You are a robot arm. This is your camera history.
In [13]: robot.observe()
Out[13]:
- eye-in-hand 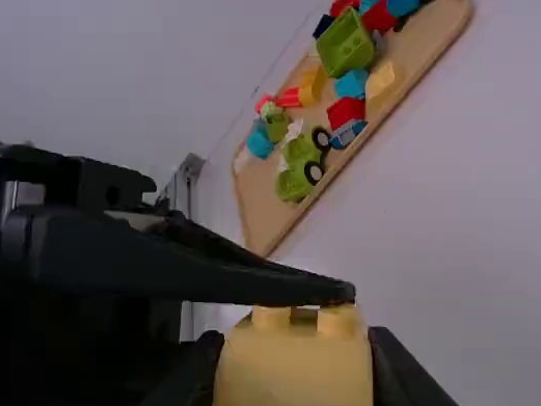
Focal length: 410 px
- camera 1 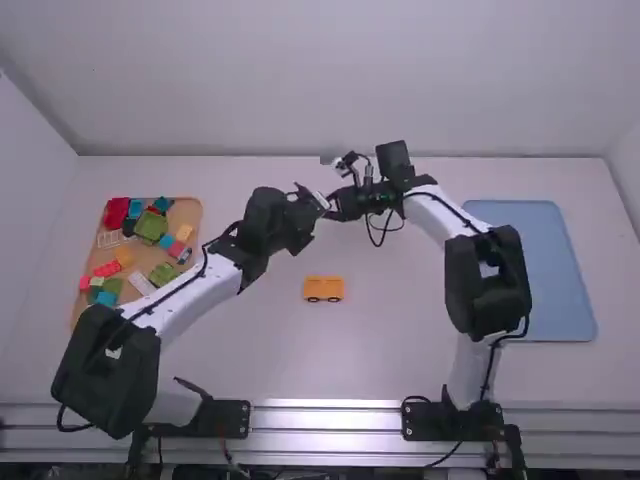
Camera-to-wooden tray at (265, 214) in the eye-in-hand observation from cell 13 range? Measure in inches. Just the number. 21.8
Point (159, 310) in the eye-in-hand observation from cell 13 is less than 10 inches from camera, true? Yes.
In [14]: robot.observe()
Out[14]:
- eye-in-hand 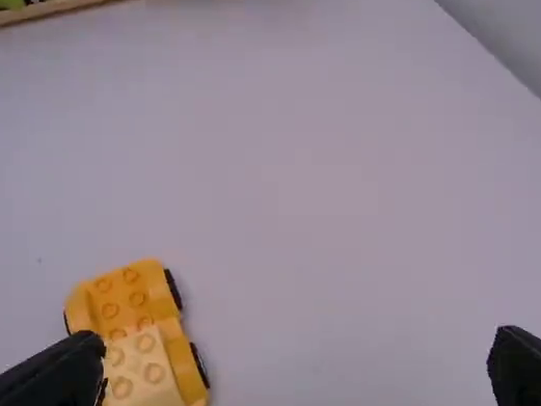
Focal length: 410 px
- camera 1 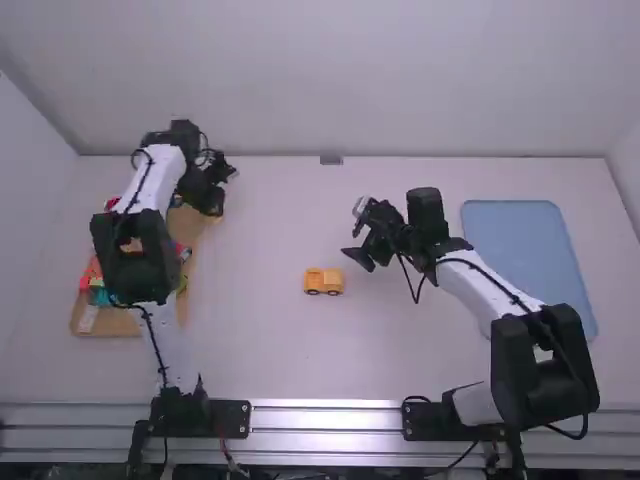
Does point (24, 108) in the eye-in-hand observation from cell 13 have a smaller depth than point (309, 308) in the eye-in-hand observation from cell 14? No.
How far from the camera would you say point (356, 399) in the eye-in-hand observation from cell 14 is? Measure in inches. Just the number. 9.3
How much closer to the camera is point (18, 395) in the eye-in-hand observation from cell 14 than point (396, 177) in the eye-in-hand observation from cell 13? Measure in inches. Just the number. 12.2
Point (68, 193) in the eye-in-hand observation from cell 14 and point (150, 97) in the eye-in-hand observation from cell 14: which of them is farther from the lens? point (150, 97) in the eye-in-hand observation from cell 14
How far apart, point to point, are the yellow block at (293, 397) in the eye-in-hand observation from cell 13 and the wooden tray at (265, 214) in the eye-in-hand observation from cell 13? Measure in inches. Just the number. 18.7
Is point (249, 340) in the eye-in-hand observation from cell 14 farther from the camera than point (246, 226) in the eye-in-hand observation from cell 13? No.
